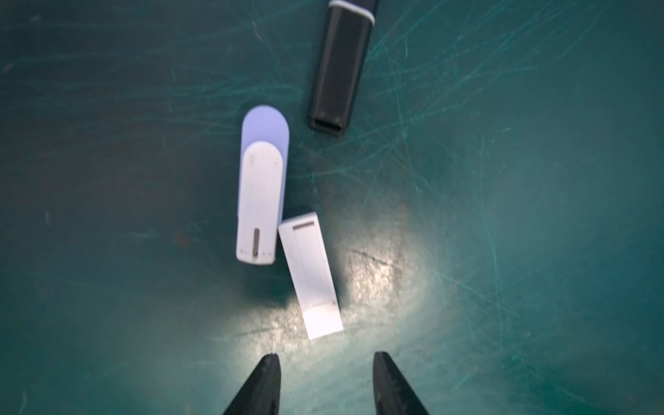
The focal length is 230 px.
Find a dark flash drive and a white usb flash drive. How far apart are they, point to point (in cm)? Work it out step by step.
Dark flash drive: pixel (351, 19), depth: about 8.8 cm
White usb flash drive: pixel (264, 153), depth: about 9.2 cm
Gap across the image: about 5.8 cm
Depth gap = 9.2 - 8.8 = 0.4 cm
Total distance = sqrt(gap across the image^2 + depth gap^2) = sqrt(5.8^2 + 0.4^2) = 5.8 cm
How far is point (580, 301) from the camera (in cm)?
13.6
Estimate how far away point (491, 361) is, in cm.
13.9
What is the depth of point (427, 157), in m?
0.108
